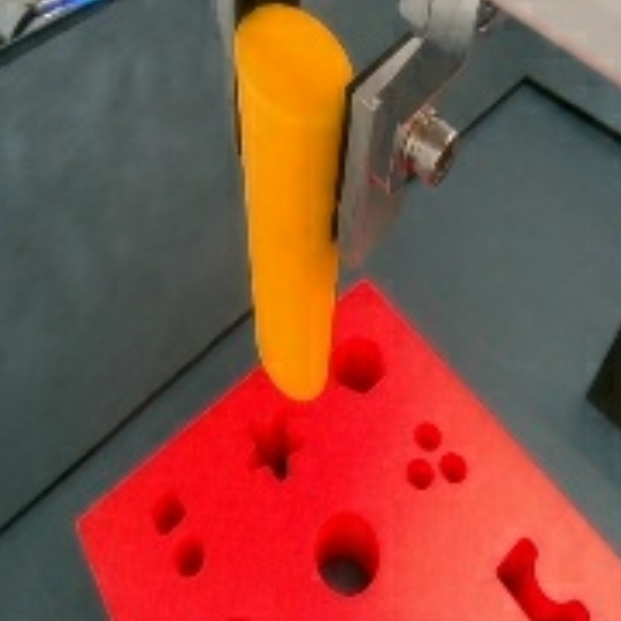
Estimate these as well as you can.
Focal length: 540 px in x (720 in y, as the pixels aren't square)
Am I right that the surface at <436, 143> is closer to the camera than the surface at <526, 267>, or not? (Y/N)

Y

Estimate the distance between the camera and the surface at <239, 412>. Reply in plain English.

In camera coordinates, the surface at <239, 412> has a depth of 13.7 in.

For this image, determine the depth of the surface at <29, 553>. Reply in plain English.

From where the picture was taken, the surface at <29, 553> is about 13.9 in away.

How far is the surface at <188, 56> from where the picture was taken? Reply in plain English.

The surface at <188, 56> sits 16.3 in from the camera.

